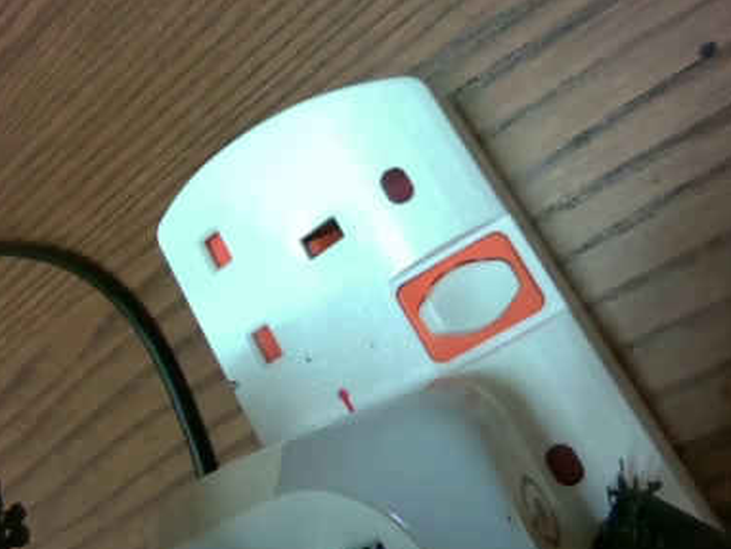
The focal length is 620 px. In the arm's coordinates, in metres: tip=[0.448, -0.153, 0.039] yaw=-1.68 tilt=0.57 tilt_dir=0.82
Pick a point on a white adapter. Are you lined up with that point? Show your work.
White adapter: pixel (332, 523)
Going straight down, the gripper lands at: (304, 519)
Gap right in the image ~ 0.008 m
Gap up in the image ~ 0.006 m
Image right, in the arm's axes = (cos(yaw), sin(yaw)) = (cos(-1.68), sin(-1.68)) = (-0.109, -0.994)
Image up, in the arm's axes = (-sin(yaw), cos(yaw)) = (0.994, -0.109)
Move = gap right * image right + gap up * image up = 0.008 * (-0.109, -0.994) + 0.006 * (0.994, -0.109) = (0.005, -0.009) m
New position = tip + move = (0.448, -0.153) + (0.005, -0.009) = (0.453, -0.162) m
Distance to move = sqrt(0.005**2 + (-0.009)**2) = 0.010 m
Lined up (within 0.02 m)? 0.010 < 0.02, so yes
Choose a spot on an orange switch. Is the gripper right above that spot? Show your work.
Orange switch: pixel (469, 299)
Going straight down, the gripper lands at: (304, 519)
Gap right in the image ~ 0.017 m
Gap up in the image ~ 0.033 m
Image right, in the arm's axes = (cos(yaw), sin(yaw)) = (cos(-1.68), sin(-1.68)) = (-0.109, -0.994)
Image up, in the arm's axes = (-sin(yaw), cos(yaw)) = (0.994, -0.109)
Move = gap right * image right + gap up * image up = 0.017 * (-0.109, -0.994) + 0.033 * (0.994, -0.109) = (0.031, -0.020) m
New position = tip + move = (0.448, -0.153) + (0.031, -0.020) = (0.479, -0.173) m
Distance to move = sqrt(0.031**2 + (-0.020)**2) = 0.037 m
Lined up (within 0.02 m)? 0.037 >= 0.02, so no
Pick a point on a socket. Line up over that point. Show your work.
Socket: pixel (332, 199)
Going straight down, the gripper lands at: (304, 519)
Gap right in the image ~ -0.009 m, after correcting for the viewing angle (in raw pixels, the point is right of the landing spot)
Gap up in the image ~ 0.050 m
Image right, in the arm's axes = (cos(yaw), sin(yaw)) = (cos(-1.68), sin(-1.68)) = (-0.109, -0.994)
Image up, in the arm's axes = (-sin(yaw), cos(yaw)) = (0.994, -0.109)
Move = gap right * image right + gap up * image up = -0.009 * (-0.109, -0.994) + 0.050 * (0.994, -0.109) = (0.051, 0.003) m
New position = tip + move = (0.448, -0.153) + (0.051, 0.003) = (0.499, -0.150) m
Distance to move = sqrt(0.051**2 + 0.003**2) = 0.051 m
Lined up already (within 0.02 m)? 0.051 >= 0.02, so no
